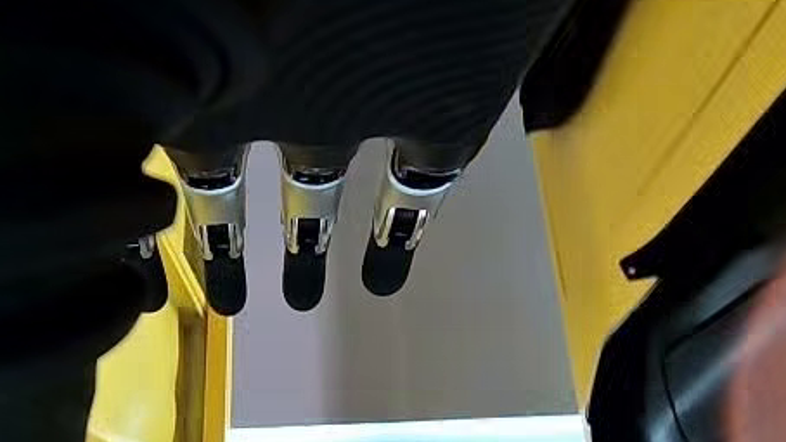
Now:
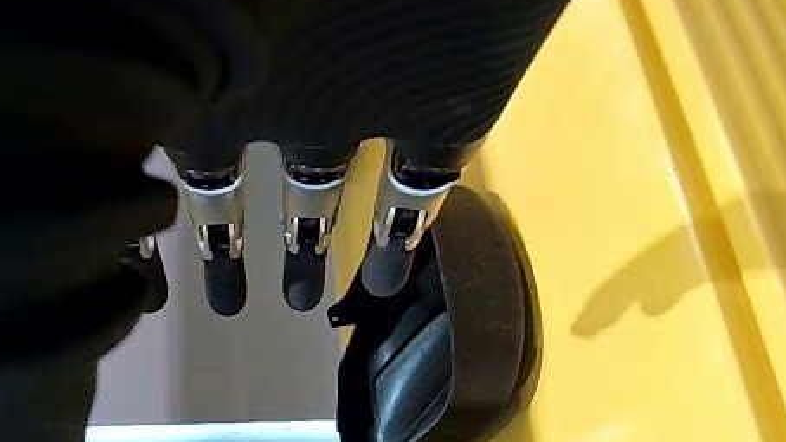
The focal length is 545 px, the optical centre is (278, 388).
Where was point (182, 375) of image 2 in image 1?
[339, 373]
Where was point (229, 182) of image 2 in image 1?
on the gripper
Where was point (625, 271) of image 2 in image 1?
out of view
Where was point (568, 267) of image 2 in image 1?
out of view
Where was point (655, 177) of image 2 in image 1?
out of view
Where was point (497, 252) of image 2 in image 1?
out of view
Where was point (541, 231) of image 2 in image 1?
out of view
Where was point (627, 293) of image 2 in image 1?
out of view
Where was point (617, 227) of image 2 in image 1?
out of view
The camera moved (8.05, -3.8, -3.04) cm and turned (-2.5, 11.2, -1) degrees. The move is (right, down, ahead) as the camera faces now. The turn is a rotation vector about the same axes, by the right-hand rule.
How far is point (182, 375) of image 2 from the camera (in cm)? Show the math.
Same point in image 1: (339, 373)
Lens distortion: small
Without the rotation = (339, 373) rotated by (2.5, -11.2, 1) degrees = (233, 349)
Disparity in x = 233 - 182 = 51 px
Pixels from centre = 233 - 278 = -45 px
Depth = (focal length * move right - pixels from centre * move ahead) / disparity = (545 * 8.05 - (-45) * (-3.04)) / 51 = (4387.25 - 136.8) / 51 = 4250.45 / 51 = 83.3 cm
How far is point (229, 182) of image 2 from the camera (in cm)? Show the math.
Same point in image 1: it moves with the camera, so can't triangulate
Estimated depth ≈ 14.0 cm
